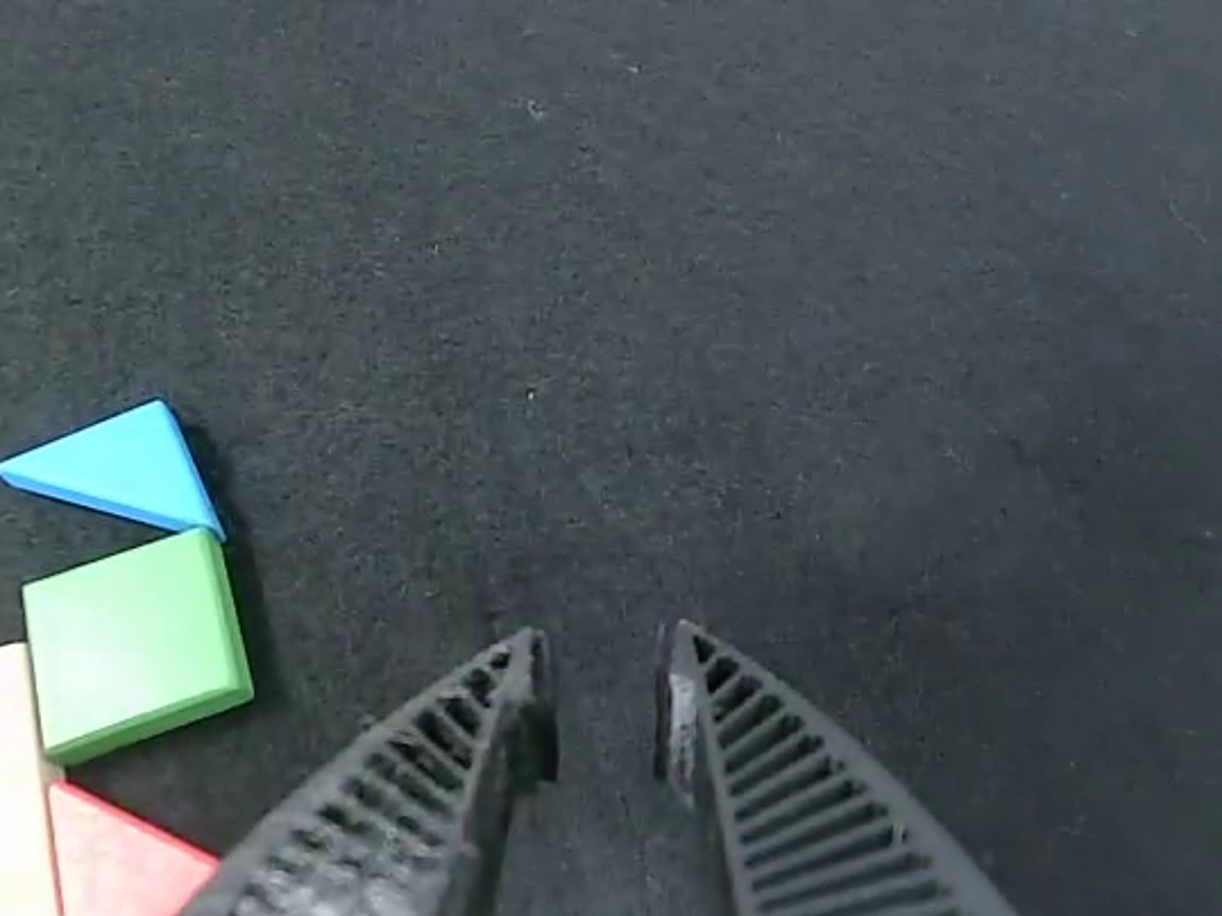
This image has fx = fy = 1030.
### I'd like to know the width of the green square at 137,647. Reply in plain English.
My estimate is 0.036 metres.

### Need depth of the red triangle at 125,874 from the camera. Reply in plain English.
Somewhere near 0.172 metres.

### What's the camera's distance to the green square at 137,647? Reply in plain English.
Roughly 0.188 metres from the viewpoint.

